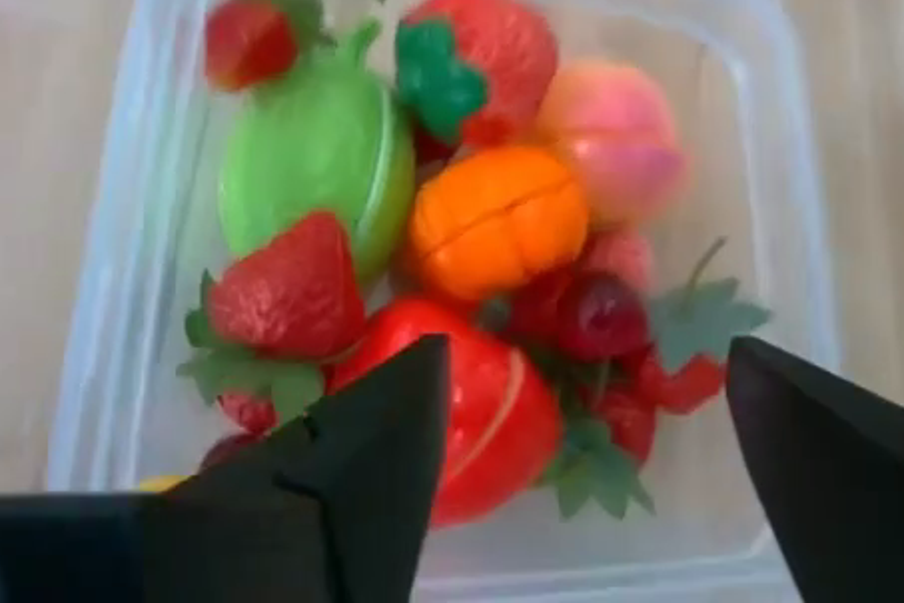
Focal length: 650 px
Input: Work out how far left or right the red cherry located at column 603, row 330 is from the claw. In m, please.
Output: 0.008 m right
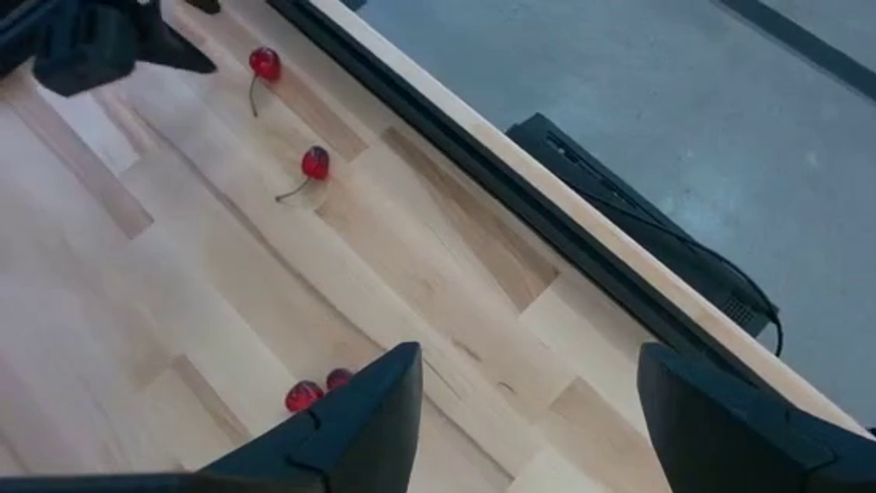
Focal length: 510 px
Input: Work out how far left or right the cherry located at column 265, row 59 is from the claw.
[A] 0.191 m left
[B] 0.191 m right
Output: A
